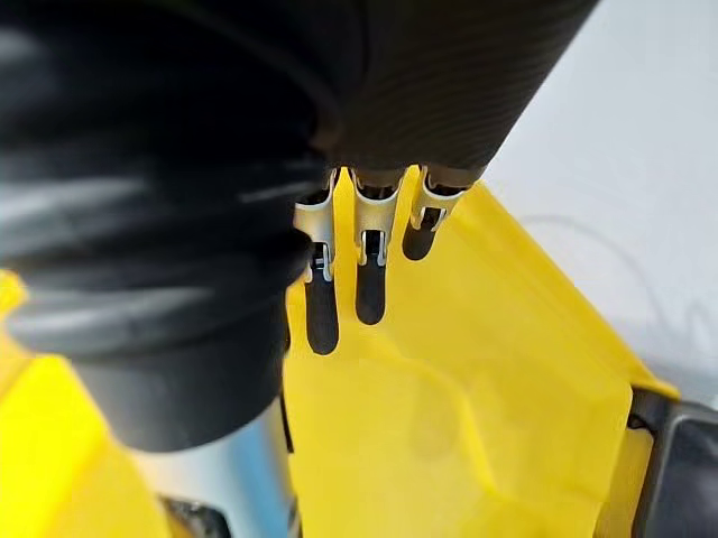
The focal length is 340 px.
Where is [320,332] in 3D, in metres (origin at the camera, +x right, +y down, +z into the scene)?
(-0.012, 0.020, 0.142)

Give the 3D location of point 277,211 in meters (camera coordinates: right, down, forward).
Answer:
(-0.012, -0.012, 0.054)

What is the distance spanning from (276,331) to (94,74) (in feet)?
0.144

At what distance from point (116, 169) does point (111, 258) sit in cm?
1.2

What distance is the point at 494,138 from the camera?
3.02 inches

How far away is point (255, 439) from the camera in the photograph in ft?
0.215

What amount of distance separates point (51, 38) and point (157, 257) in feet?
0.082

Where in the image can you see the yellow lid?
(471,426)

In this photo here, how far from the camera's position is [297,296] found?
0.161 m

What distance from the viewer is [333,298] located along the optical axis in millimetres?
143

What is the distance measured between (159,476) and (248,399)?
0.021 m

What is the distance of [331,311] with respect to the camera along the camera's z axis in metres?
0.142

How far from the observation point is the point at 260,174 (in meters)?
0.048

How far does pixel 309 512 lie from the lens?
165 millimetres

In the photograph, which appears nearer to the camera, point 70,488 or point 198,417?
point 198,417

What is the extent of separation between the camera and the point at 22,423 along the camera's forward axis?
123mm

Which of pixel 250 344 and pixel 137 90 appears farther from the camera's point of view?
pixel 250 344

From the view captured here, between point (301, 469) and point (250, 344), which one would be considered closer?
point (250, 344)
